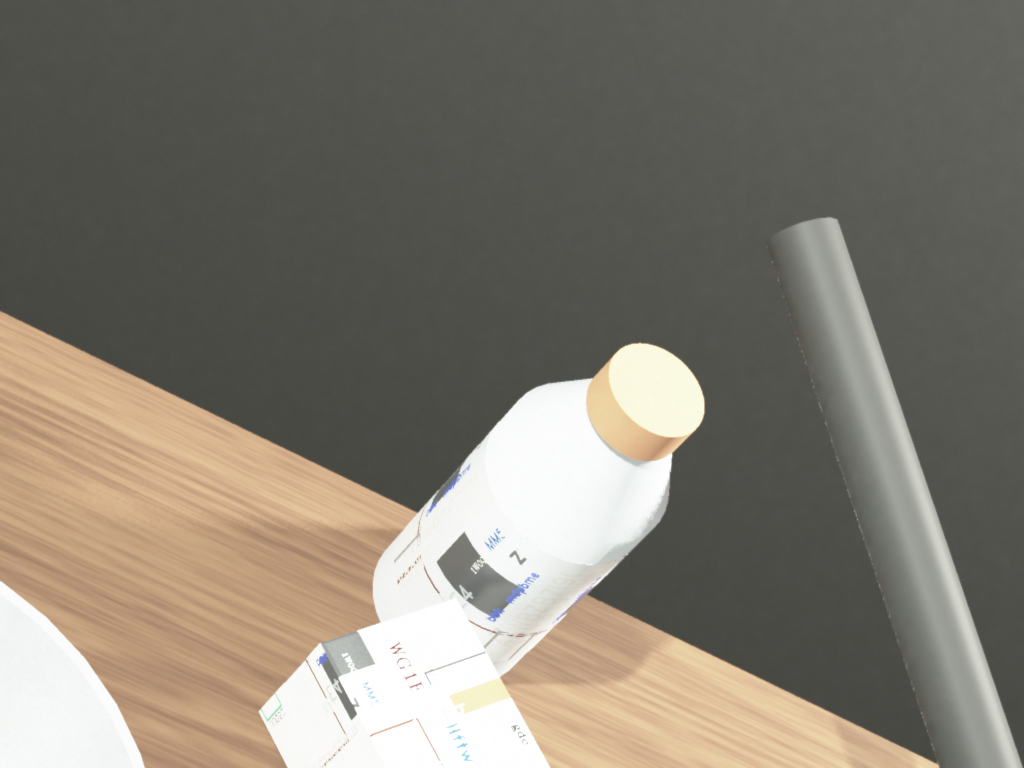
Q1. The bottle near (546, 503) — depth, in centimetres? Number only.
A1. 76.8

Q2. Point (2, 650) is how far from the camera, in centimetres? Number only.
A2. 71.3

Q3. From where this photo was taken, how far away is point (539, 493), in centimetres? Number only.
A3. 76.9

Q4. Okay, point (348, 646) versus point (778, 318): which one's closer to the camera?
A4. point (348, 646)

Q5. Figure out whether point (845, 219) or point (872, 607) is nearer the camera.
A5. point (845, 219)

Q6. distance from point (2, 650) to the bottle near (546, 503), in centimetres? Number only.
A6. 15.5

